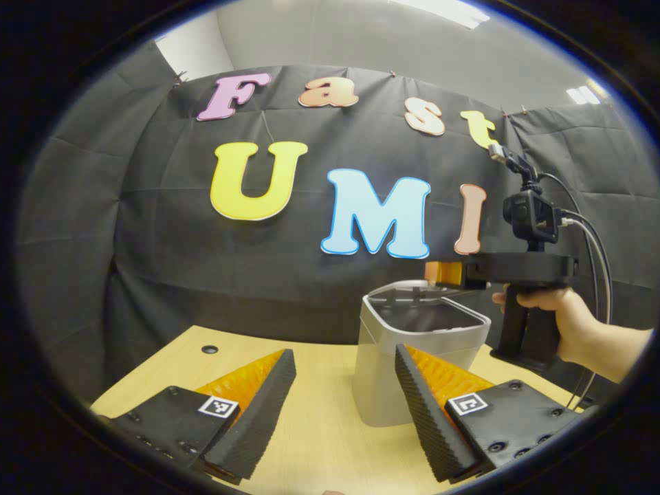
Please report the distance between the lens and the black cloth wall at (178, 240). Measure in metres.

0.703 metres, roughly.

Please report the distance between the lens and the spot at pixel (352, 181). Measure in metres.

0.730 metres, roughly.

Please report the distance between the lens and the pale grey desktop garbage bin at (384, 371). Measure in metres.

0.293 metres, roughly.

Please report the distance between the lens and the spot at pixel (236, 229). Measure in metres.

0.717 metres, roughly.

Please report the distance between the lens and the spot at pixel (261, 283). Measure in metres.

0.738 metres, roughly.

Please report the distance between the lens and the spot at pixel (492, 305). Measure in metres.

0.789 metres, roughly.

